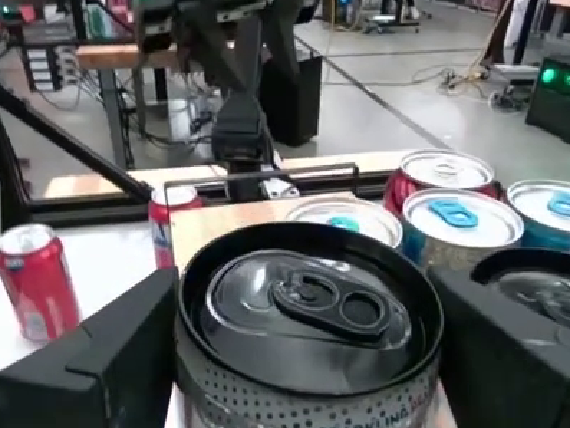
Tell me the distance from the viewpoint to the spot at (35, 71). Use feet. Answer in JSON.

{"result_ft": 6}

Next, the distance between the spot at (394, 35) and the spot at (523, 48). Use feet. Answer in JSON.

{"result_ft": 6}

Calculate the distance from the spot at (332, 144) to the spot at (430, 213). Use feet. Answer in JSON.

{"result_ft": 9}

